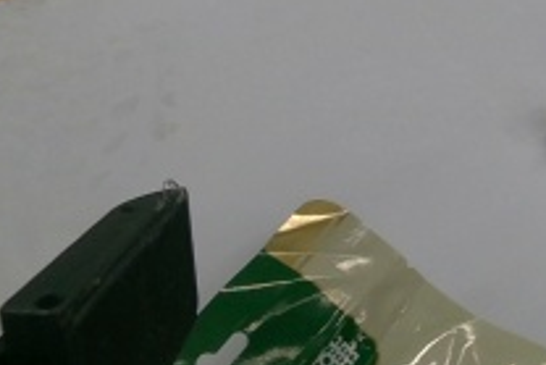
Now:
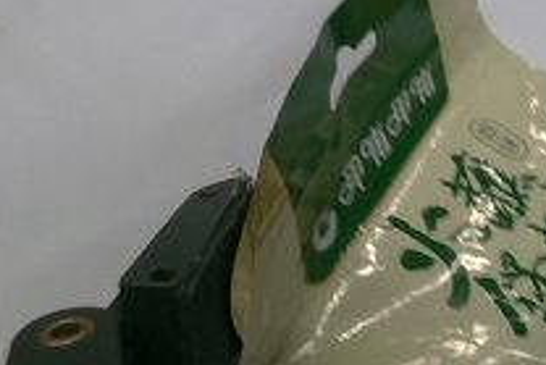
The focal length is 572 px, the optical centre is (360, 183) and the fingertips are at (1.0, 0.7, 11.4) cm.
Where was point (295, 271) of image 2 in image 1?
out of view
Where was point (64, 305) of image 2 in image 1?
out of view
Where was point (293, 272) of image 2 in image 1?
out of view
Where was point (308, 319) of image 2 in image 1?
out of view
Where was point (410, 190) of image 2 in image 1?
out of view
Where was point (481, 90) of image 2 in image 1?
[415, 348]
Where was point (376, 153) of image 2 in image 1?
out of view
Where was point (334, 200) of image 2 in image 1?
out of view
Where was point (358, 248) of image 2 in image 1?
out of view
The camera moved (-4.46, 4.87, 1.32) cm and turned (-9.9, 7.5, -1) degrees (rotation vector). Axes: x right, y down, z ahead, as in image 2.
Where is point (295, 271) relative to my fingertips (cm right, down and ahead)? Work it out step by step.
Match in image 1: out of view, so can't triangulate
Depth ≈ 11.3 cm
Right of the camera = (x - centre x) × depth / focal length = (295 - 360) × 11.3 / 572 = -1.3 cm
Down from the camera = (y - centre y) × depth / focal length = (271 - 183) × 11.3 / 572 = 1.7 cm
Offset = (right, down, depth) - fingertips = (-1.3, 1.7, 11.3) - (1.0, 0.7, 11.4) = (-2.3, 1.0, -0.1) cm
If I closed now, would that point be between the fingertips? maybe
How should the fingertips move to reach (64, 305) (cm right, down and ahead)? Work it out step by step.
Match in image 1: out of view, so can't triangulate
Depth ≈ 13.4 cm
Right of the camera = (x - centre x) × depth / focal length = (64 - 360) × 13.4 / 572 = -6.9 cm
Down from the camera = (y - centre y) × depth / focal length = (305 - 183) × 13.4 / 572 = 2.9 cm
Offset = (right, down, depth) - fingertips = (-6.9, 2.9, 13.4) - (1.0, 0.7, 11.4) = (-7.9, 2.2, 2.0) cm
If I closed now, would that point be between the fingertips? no
